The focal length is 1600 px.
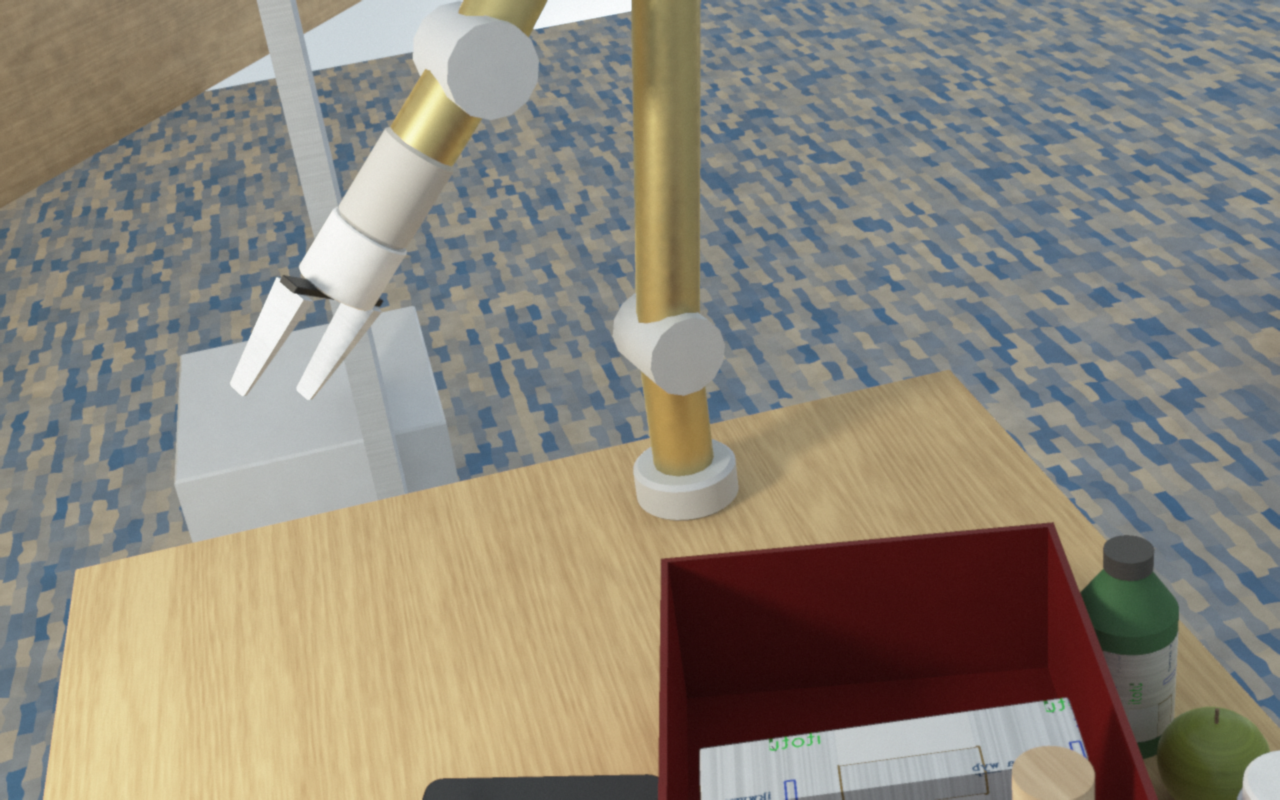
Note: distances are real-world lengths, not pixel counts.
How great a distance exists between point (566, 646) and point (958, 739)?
0.40 m

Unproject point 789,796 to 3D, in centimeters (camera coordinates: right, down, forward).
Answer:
(8.1, 21.4, 86.1)

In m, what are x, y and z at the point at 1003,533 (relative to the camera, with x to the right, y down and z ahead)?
(0.239, 0.088, 1.049)

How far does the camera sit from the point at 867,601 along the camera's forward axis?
3.536 ft

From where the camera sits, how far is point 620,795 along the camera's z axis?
3.402ft

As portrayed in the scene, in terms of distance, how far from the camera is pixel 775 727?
1.08 meters

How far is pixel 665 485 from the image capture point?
1310mm

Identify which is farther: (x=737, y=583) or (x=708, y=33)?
(x=708, y=33)

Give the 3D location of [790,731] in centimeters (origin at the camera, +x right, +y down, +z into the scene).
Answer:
(10.2, 22.4, 107.8)

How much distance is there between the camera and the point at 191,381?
98.46 inches

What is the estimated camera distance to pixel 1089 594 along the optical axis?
99.3cm

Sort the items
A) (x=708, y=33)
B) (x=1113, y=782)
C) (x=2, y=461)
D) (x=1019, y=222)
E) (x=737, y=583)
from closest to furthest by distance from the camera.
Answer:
(x=1113, y=782) → (x=737, y=583) → (x=2, y=461) → (x=1019, y=222) → (x=708, y=33)

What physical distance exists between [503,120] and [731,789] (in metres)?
3.73

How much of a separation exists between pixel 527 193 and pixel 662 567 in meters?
2.95

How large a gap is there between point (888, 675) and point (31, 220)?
3636mm

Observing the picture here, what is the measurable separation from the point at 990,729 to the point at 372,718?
47.5 cm

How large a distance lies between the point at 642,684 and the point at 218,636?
13.98 inches

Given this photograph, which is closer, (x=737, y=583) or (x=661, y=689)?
(x=661, y=689)

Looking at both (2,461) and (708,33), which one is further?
(708,33)

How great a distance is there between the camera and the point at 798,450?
1.40 meters

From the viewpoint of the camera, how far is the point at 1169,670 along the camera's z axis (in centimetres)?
99.3

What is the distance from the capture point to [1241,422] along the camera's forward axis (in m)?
2.62

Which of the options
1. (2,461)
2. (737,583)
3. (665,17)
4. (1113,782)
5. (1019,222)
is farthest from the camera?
(1019,222)
